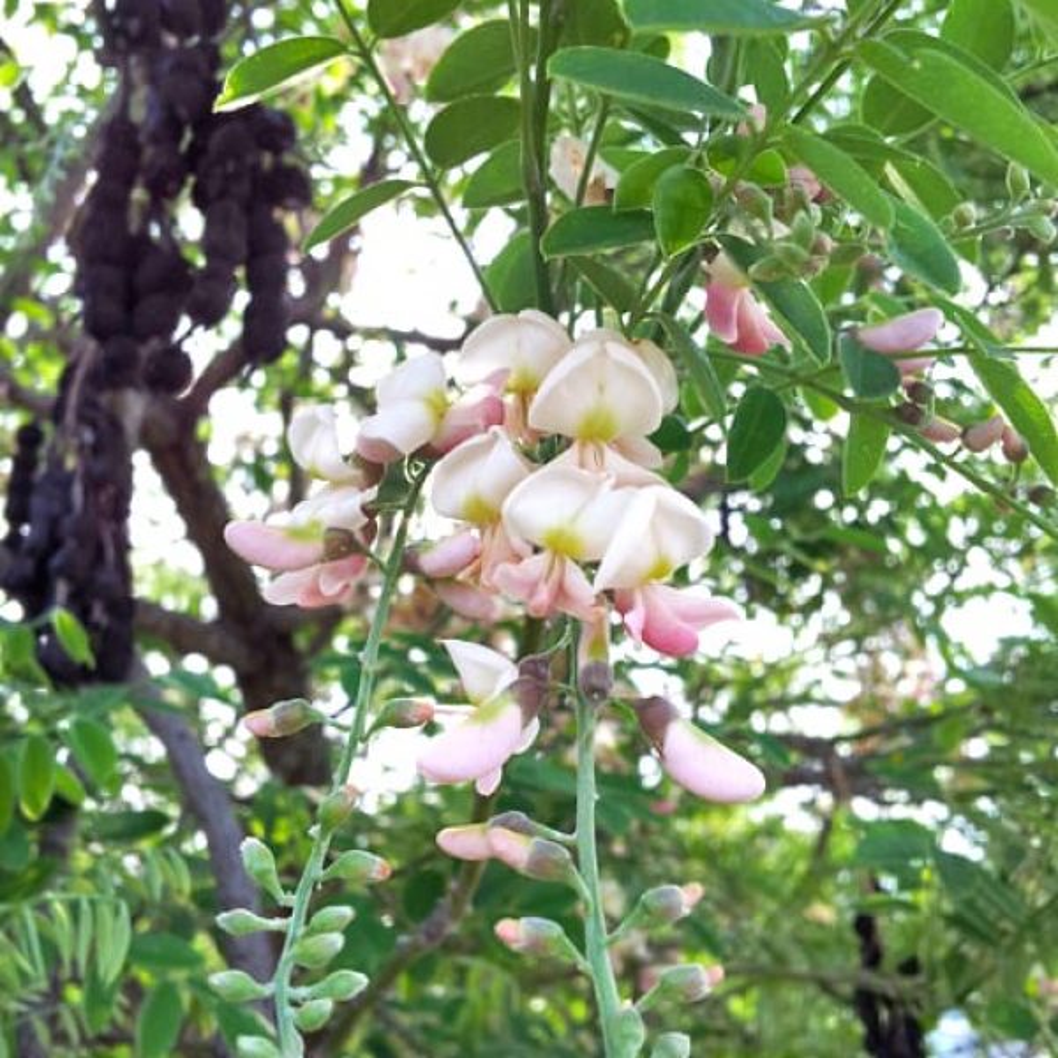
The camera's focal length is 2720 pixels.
Prompt: Camera distance of the white petal at (598, 394)? (in millimetres)
Response: 363 mm.

Prompt: Quick one: depth of the pink flower at (480, 723)? (in millimetres)
Response: 341 mm.

Prompt: What's the distance to the flower cluster at (517, 522) from the camera position? (in millimetres)
Response: 346 mm.

